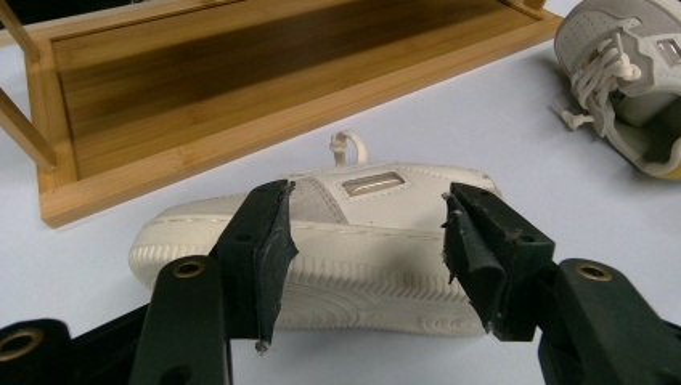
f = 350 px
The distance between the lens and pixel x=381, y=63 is 30.0 cm.
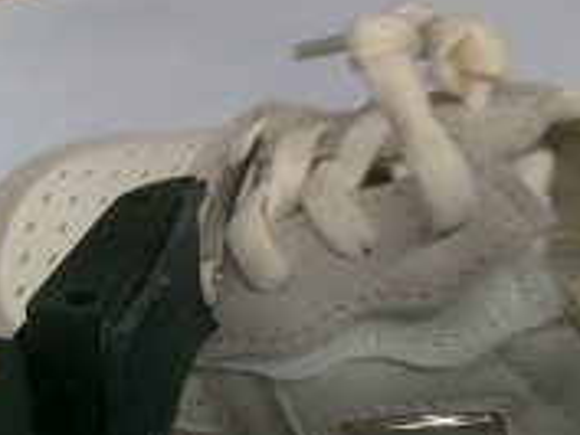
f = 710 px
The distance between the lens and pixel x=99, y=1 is 22.7 cm.
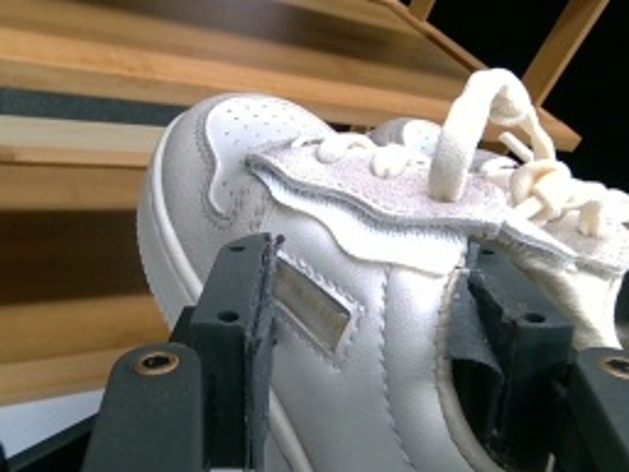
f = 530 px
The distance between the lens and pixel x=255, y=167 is 12.7 cm.
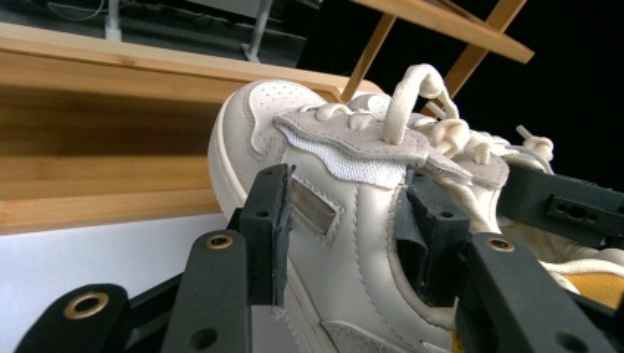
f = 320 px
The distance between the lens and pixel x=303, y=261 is 9.7 cm.
